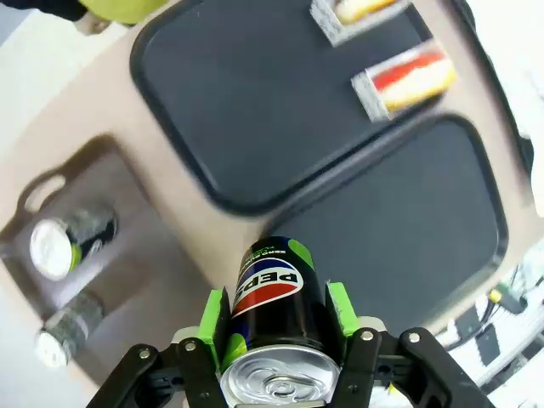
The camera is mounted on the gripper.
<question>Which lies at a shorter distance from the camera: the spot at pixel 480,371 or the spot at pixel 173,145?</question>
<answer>the spot at pixel 173,145</answer>
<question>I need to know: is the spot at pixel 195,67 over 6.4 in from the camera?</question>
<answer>yes</answer>
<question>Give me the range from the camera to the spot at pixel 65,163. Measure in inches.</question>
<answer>12.2 in</answer>
